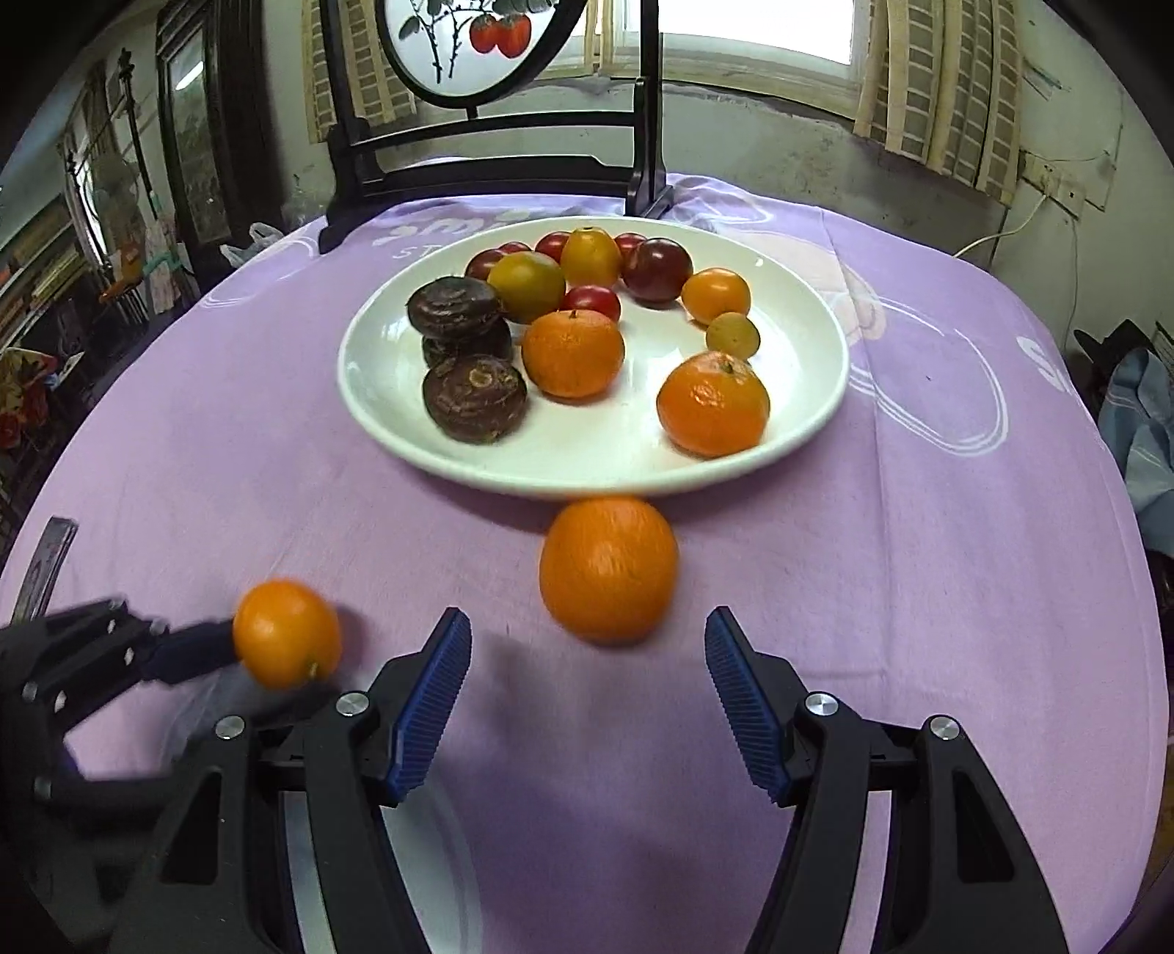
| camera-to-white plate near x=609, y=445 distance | 181 mm. |
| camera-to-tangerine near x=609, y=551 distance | 120 mm. |
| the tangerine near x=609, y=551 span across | 39 mm. |
